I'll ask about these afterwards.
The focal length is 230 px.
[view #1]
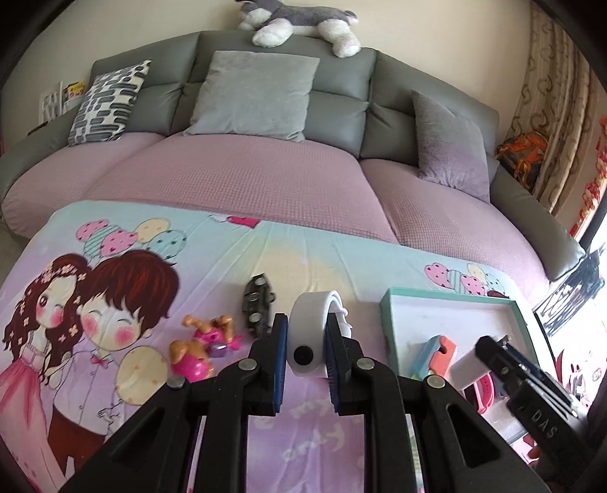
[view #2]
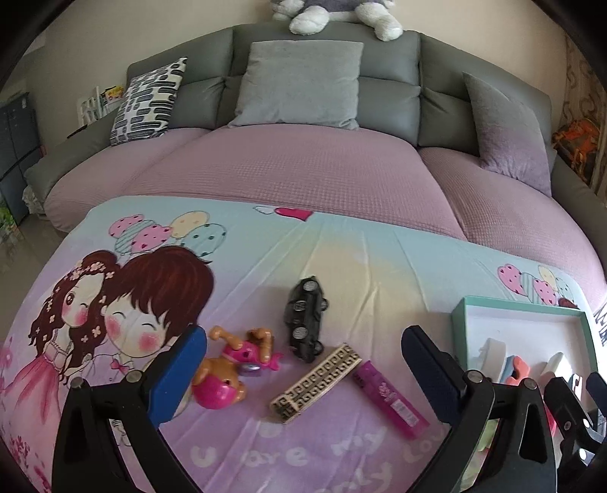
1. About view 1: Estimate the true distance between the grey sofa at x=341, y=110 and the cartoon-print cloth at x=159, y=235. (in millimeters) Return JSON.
{"result_mm": 802}
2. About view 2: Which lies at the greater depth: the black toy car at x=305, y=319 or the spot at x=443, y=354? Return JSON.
{"result": "black toy car at x=305, y=319"}
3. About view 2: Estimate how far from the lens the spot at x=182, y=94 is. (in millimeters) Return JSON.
{"result_mm": 722}
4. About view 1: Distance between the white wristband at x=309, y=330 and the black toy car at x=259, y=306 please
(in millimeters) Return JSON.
{"result_mm": 131}
